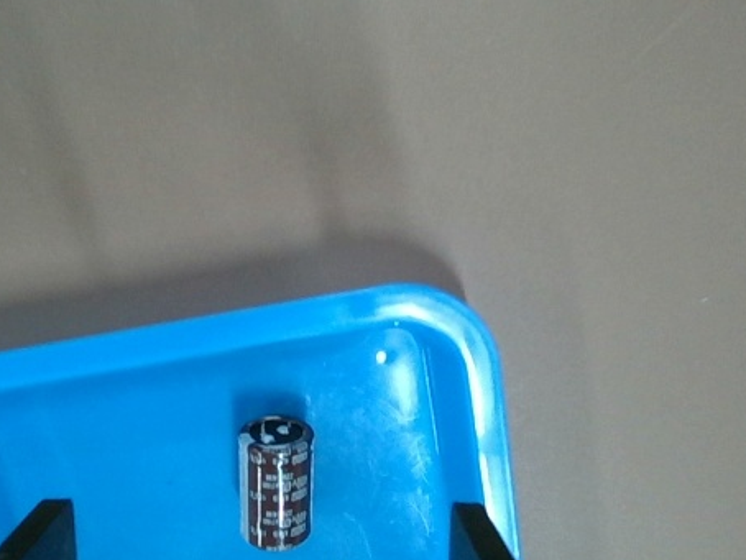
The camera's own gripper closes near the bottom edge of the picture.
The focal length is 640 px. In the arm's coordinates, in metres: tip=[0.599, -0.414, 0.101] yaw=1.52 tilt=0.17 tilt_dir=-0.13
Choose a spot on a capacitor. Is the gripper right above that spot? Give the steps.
Capacitor: pixel (278, 480)
Spot straight below the gripper: (281, 381)
Offset right in the image ~ 0.000 m
Offset up in the image ~ -0.030 m
Image right, in the arm's axes = (cos(yaw), sin(yaw)) = (cos(1.52), sin(1.52)) = (0.051, 0.999)
Image up, in the arm's axes = (-sin(yaw), cos(yaw)) = (-0.999, 0.051)
Move = offset right * image right + offset up * image up = 0.000 * (0.051, 0.999) + (-0.030) * (-0.999, 0.051) = (0.030, -0.002) m
Target = tip + move = (0.599, -0.414) + (0.030, -0.002) = (0.629, -0.416) m
Distance to move = sqrt(0.030**2 + (-0.002)**2) = 0.030 m
Lined up (within 0.02 m)? 0.030 >= 0.02, so no
